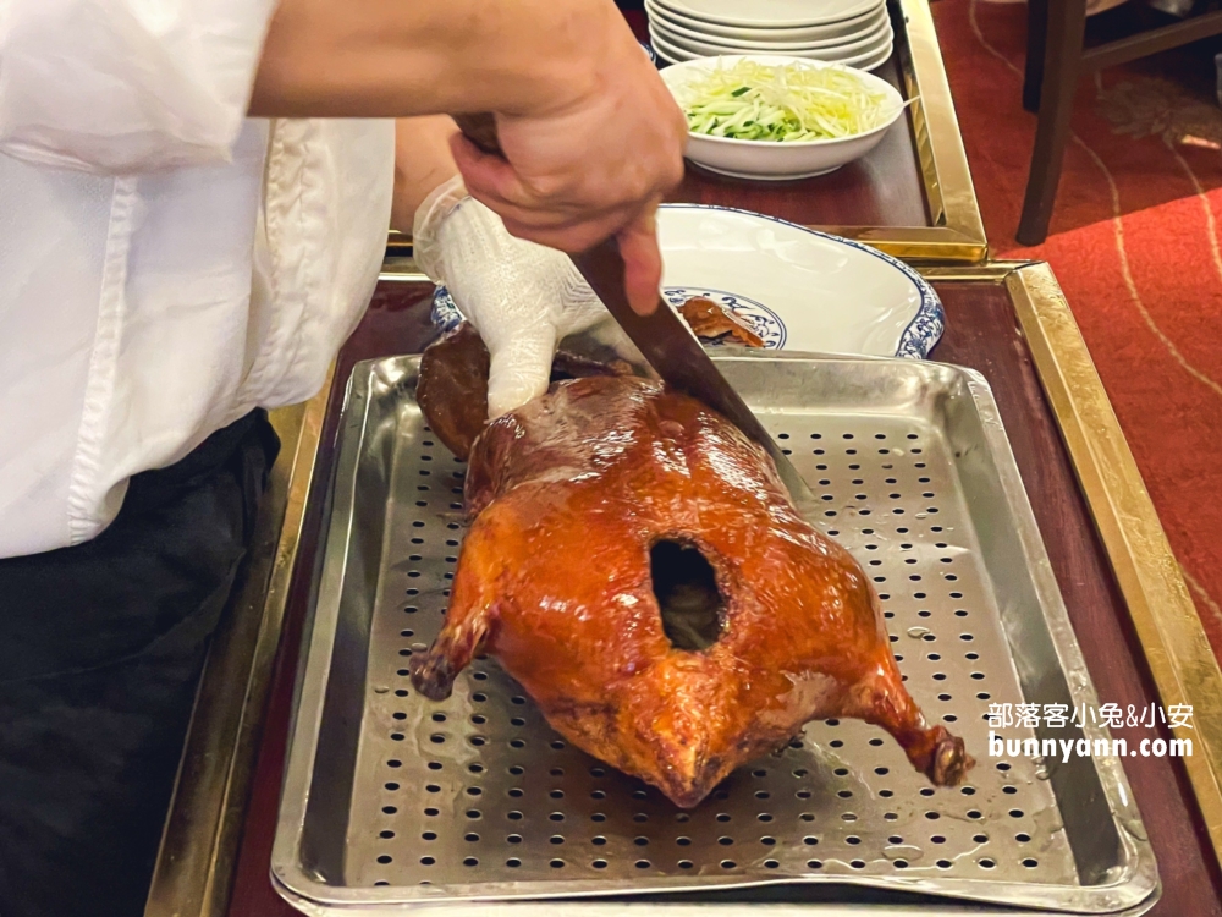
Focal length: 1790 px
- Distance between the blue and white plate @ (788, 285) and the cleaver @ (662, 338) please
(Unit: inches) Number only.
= 14.4
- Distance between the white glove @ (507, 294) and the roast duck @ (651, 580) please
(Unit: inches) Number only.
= 9.8
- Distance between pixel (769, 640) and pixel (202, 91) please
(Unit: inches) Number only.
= 14.3
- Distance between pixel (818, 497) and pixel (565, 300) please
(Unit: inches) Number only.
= 7.5
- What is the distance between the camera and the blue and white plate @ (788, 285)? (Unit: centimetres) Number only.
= 131.3
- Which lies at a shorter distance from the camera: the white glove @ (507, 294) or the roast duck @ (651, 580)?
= roast duck
